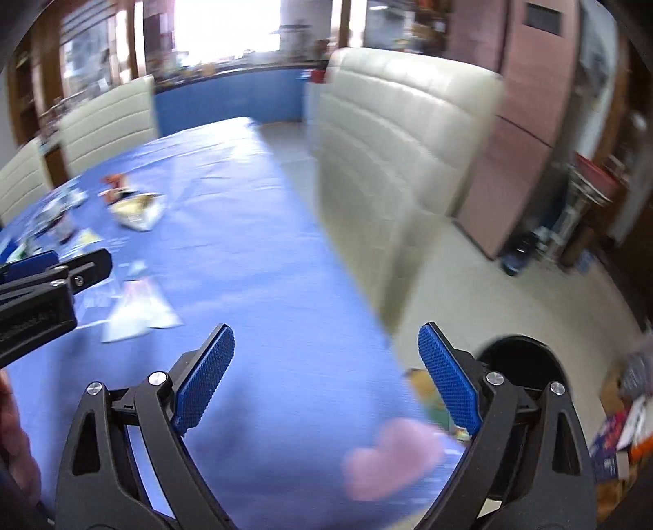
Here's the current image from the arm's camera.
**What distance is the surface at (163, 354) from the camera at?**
The camera is 16.3cm from the surface at (163, 354).

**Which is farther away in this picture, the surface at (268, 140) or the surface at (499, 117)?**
I think the surface at (268, 140).

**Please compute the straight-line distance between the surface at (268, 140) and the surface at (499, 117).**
~214.8cm

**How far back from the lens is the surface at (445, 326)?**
Somewhere near 102.8cm.

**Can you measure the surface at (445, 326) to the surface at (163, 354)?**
111.8cm or so.

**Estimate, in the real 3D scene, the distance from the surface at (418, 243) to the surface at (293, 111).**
Just about 314.9cm.

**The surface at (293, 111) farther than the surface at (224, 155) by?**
238.7cm more distance.

